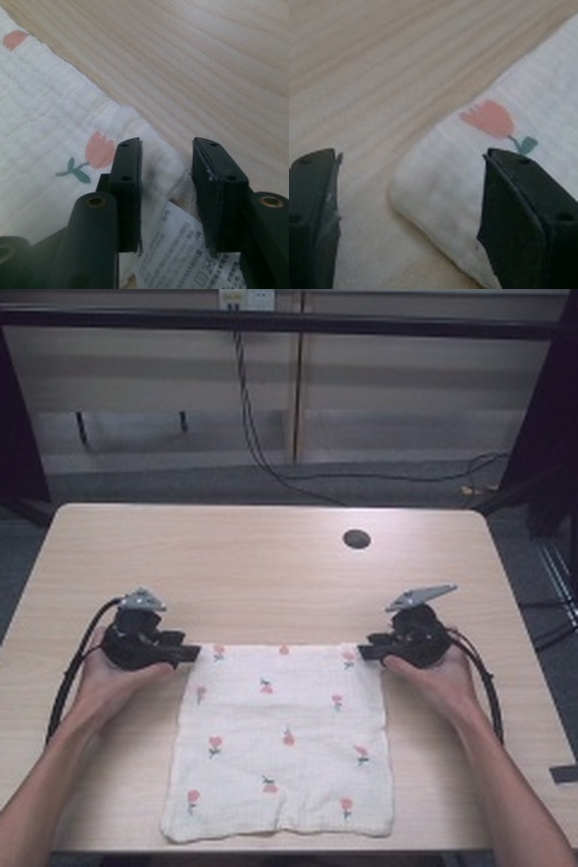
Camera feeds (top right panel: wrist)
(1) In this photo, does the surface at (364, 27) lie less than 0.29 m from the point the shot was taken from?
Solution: yes
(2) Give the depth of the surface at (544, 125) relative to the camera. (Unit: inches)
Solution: 6.0 in
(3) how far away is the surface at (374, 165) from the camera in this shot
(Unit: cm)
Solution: 12.6 cm
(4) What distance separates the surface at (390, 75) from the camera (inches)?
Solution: 5.7 in
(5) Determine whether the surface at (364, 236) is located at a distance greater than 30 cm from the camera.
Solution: no
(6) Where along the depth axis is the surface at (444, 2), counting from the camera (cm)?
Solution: 17.1 cm
